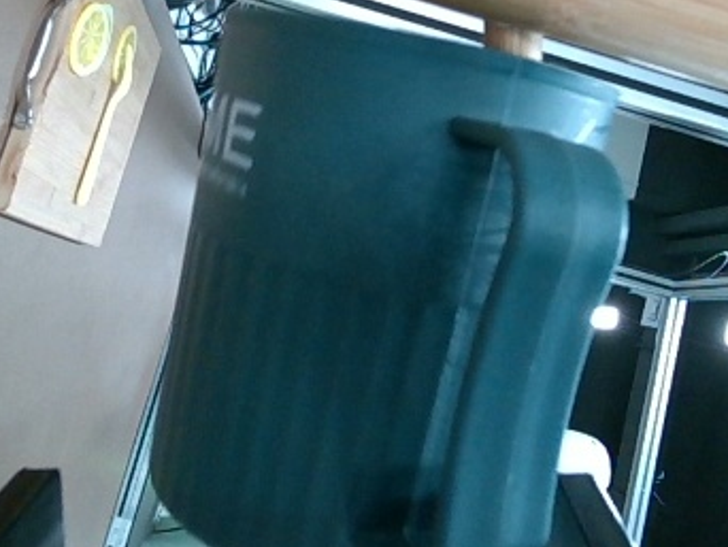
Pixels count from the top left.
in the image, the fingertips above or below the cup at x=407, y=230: below
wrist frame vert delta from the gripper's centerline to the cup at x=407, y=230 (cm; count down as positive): -6
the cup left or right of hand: right
